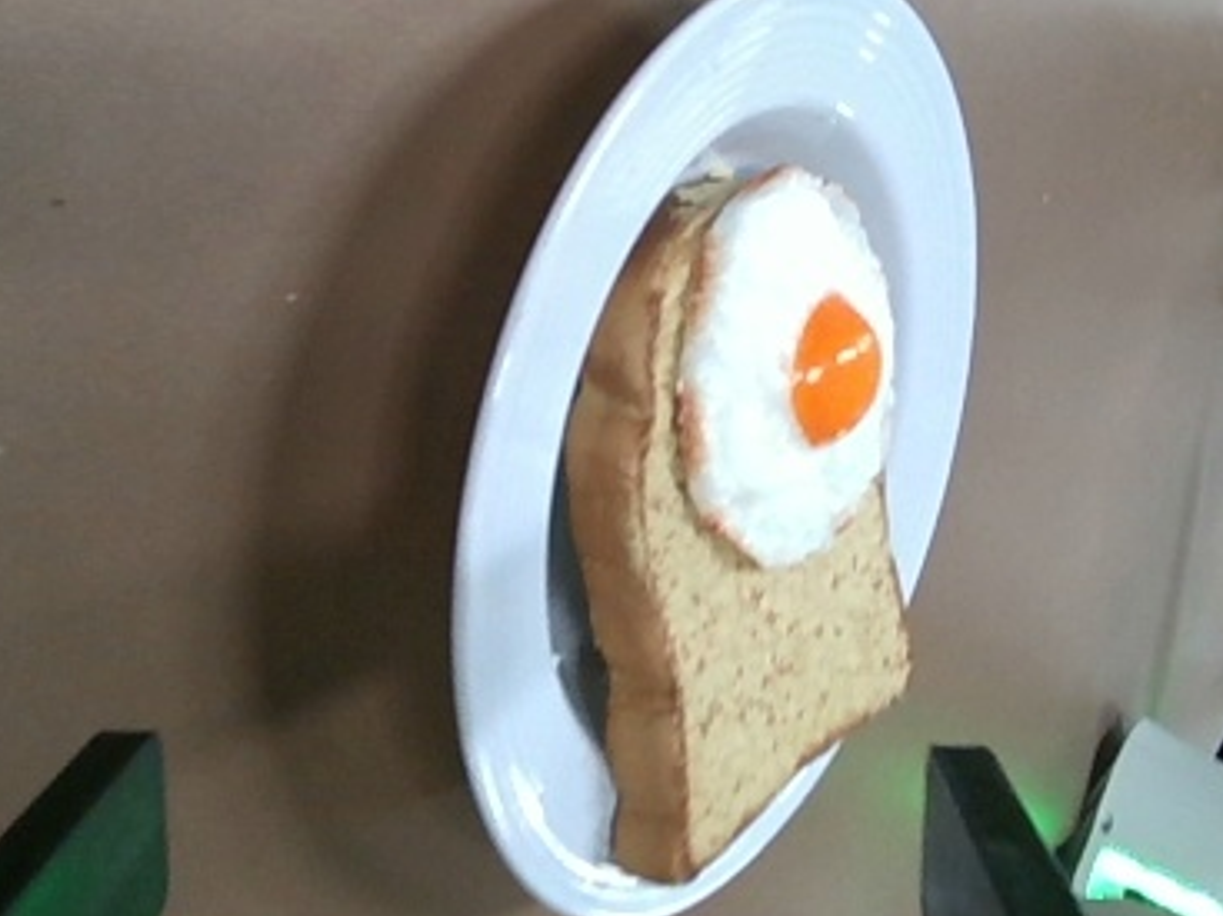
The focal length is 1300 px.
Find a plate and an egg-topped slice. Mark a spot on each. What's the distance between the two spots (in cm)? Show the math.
Plate: pixel (804, 64), depth ≈ 28.0 cm
Egg-topped slice: pixel (784, 394), depth ≈ 28.4 cm
Gap in the image plane ≈ 7.2 cm
Depth gap = 28.4 - 28.0 = 0.4 cm
Distance = sqrt(gap in the image plane^2 + depth gap^2) = sqrt(7.2^2 + 0.4^2) = 7.2 cm
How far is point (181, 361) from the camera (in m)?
0.203
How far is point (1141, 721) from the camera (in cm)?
86.1
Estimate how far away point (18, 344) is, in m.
0.180
